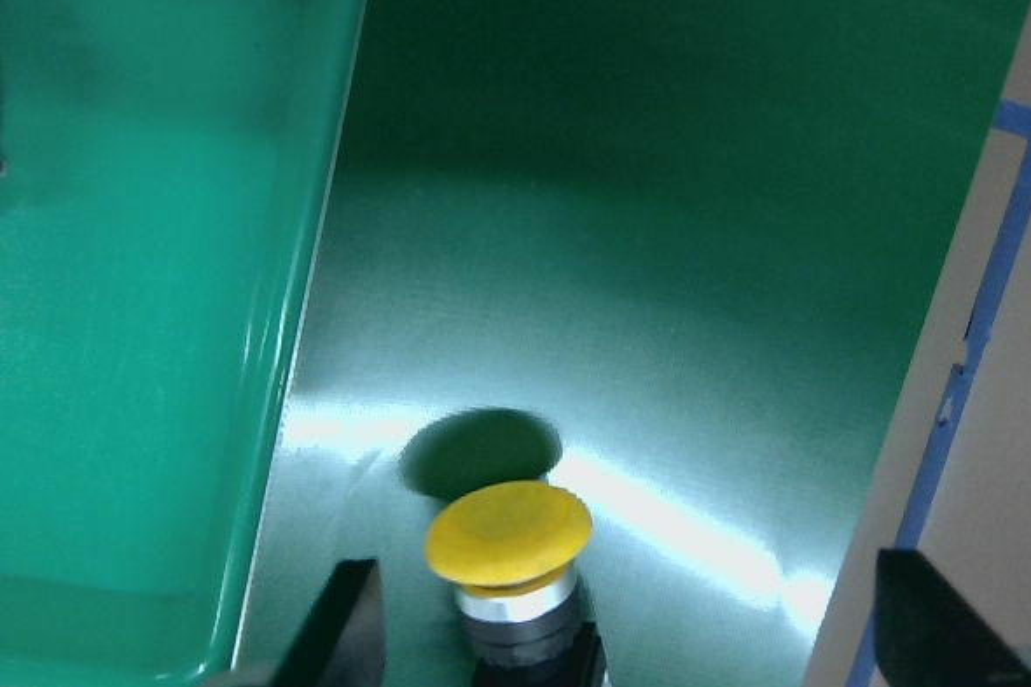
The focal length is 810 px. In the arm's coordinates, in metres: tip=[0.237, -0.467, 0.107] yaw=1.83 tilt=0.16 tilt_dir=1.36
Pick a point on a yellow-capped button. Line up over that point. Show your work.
Yellow-capped button: at (507, 534)
Spot straight below the gripper: (587, 484)
Gap right in the picture ≈ -0.022 m
Gap up in the picture ≈ -0.004 m
Picture right, in the arm's axes = (cos(yaw), sin(yaw)) = (cos(1.83), sin(1.83)) = (-0.256, 0.967)
Picture up, in the arm's axes = (-sin(yaw), cos(yaw)) = (-0.967, -0.256)
Move = gap right × picture right + gap up × picture up = -0.022 × (-0.256, 0.967) + (-0.004) × (-0.967, -0.256) = (0.009, -0.020) m
Goal = tip + move = (0.237, -0.467) + (0.009, -0.020) = (0.246, -0.487) m
Length of the move = √(0.009² + (-0.020)²) = 0.022 m
Already lined up (within 0.02 m)? 0.022 ≥ 0.02, so no
